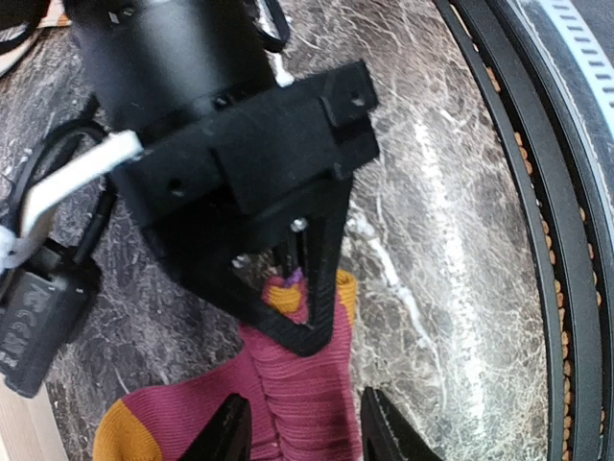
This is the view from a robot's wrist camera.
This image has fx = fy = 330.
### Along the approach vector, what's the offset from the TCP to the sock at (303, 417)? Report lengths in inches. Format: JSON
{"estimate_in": 0.7}

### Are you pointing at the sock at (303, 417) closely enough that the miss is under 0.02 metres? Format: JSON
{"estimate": false}

